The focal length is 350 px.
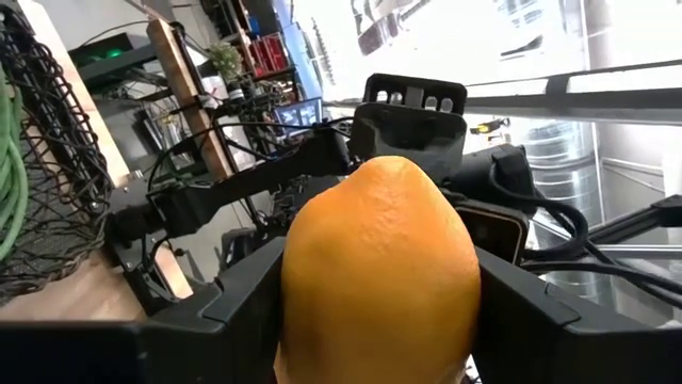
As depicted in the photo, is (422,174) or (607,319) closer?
(607,319)

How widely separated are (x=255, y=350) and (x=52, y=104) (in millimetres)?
502

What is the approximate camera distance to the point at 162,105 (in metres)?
2.49

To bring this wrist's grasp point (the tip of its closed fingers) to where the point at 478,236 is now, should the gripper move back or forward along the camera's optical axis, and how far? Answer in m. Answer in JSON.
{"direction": "forward", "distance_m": 0.102}

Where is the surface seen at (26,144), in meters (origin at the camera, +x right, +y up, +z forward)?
(-0.382, 0.060, 0.411)

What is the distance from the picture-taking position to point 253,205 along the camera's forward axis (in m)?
1.81

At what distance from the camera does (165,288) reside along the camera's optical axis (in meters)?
0.62

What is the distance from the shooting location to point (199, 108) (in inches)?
58.52

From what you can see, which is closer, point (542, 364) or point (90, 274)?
point (542, 364)

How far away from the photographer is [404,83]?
0.21 metres

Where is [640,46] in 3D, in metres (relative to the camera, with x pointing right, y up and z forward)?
(1.523, 0.758, 1.746)

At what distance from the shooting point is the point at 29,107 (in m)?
0.41

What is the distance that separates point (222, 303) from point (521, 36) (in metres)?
2.66

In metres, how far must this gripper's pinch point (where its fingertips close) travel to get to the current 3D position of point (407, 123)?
0.10

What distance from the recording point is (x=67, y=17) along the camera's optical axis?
229.8 cm

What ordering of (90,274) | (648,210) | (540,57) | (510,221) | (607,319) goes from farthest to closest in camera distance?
1. (540,57)
2. (648,210)
3. (90,274)
4. (510,221)
5. (607,319)

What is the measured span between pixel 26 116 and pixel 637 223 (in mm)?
991

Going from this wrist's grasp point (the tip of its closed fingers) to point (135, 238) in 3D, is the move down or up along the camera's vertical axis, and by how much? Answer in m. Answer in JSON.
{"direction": "down", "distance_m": 0.052}

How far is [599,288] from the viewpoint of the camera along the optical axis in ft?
8.64

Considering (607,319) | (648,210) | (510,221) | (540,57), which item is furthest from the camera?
(540,57)

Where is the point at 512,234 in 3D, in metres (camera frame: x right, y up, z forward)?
(0.101, -0.024, 0.205)

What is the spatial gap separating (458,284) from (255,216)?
69.25 inches

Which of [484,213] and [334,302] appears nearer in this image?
[334,302]

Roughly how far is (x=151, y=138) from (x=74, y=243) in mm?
2144

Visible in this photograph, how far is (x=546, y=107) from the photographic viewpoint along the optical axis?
1.60 meters

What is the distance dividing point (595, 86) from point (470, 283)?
1.69 m

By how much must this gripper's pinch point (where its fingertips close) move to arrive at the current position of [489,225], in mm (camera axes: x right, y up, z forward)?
(79, 0, 99)
